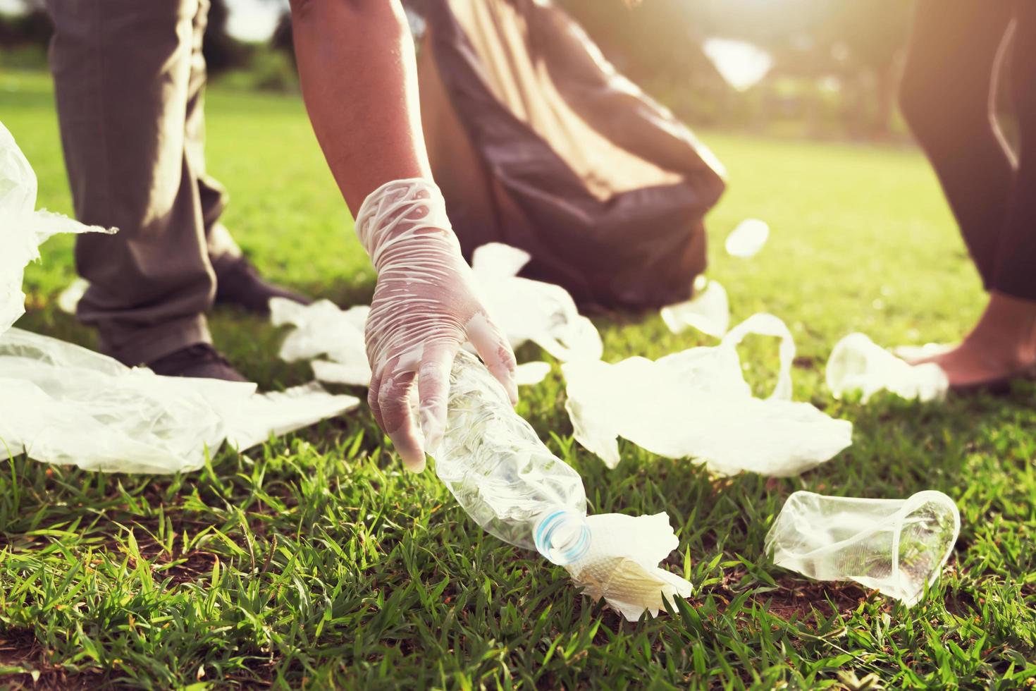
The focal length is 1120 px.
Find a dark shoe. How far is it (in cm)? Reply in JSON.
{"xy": [196, 364], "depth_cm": 119.1}
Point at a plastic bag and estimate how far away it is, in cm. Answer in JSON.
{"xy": [703, 410], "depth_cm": 107.0}
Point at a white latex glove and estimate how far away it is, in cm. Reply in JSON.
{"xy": [421, 315], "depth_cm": 84.8}
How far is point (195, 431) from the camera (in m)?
1.012
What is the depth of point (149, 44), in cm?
109.8
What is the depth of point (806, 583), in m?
0.918
